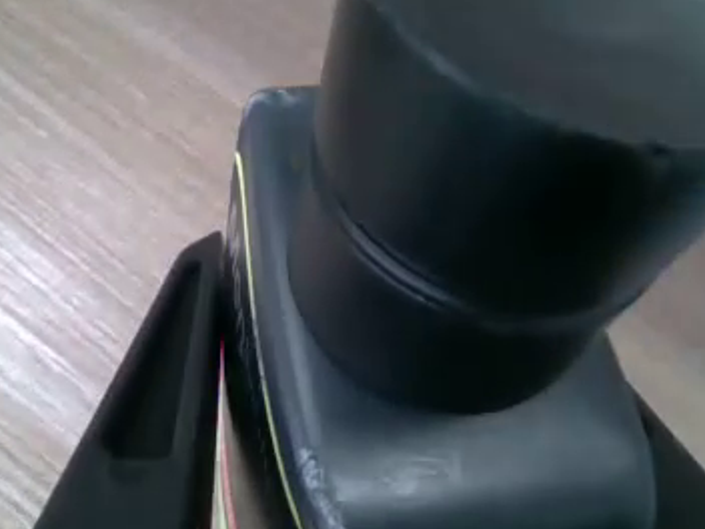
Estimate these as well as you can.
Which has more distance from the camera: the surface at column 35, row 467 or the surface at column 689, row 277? The surface at column 689, row 277
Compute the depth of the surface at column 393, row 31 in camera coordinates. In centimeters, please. 4.8 cm
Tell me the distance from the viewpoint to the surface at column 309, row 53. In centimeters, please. 28.8 cm
